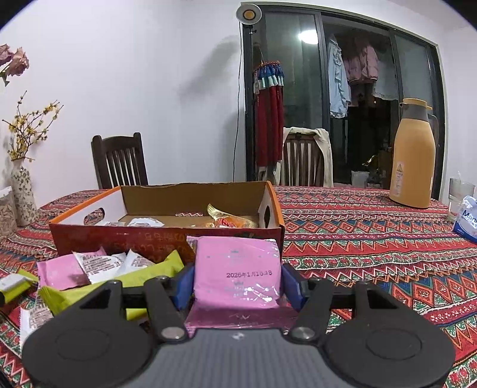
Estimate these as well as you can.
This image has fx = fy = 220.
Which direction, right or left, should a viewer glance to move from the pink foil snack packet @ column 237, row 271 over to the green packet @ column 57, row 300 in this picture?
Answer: left
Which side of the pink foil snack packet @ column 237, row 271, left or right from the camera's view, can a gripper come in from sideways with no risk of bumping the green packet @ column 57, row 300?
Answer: right
